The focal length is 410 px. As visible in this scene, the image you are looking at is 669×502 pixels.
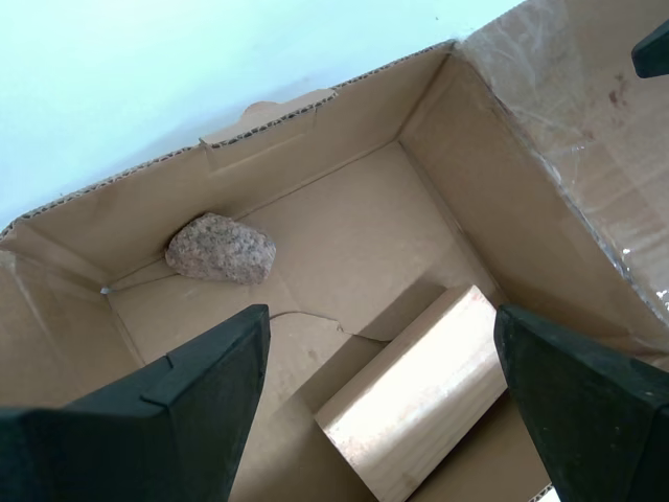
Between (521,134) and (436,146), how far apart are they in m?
0.075

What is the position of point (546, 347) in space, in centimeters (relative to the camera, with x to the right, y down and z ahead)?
(4.1, 1.8, 8.2)

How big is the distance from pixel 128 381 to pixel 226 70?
11.49 inches

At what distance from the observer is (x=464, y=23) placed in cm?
36.4

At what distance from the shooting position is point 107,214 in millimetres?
184

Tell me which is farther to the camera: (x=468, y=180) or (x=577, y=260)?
(x=468, y=180)

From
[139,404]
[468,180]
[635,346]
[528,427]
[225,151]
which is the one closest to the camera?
[139,404]

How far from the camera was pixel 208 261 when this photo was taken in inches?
9.69

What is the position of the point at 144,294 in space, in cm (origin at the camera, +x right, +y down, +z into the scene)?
(-12.2, 2.4, 25.2)

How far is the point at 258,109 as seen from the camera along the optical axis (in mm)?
186

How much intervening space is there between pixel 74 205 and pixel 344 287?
163 mm

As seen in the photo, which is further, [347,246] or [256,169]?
[347,246]

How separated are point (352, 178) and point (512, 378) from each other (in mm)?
223

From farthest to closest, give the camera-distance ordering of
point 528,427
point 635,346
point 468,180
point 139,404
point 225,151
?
point 468,180, point 635,346, point 225,151, point 528,427, point 139,404

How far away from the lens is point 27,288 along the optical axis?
0.154 m

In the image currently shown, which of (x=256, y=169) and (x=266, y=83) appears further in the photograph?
(x=266, y=83)

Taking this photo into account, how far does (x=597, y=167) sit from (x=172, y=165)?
20.0 cm

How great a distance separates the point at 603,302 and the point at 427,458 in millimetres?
131

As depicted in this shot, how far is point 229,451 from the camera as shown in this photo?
0.262 feet

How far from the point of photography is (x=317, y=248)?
281 mm

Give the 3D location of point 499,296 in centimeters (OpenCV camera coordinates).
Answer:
(11.4, 3.0, 30.1)

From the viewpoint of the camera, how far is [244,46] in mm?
313

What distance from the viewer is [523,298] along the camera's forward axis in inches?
11.31
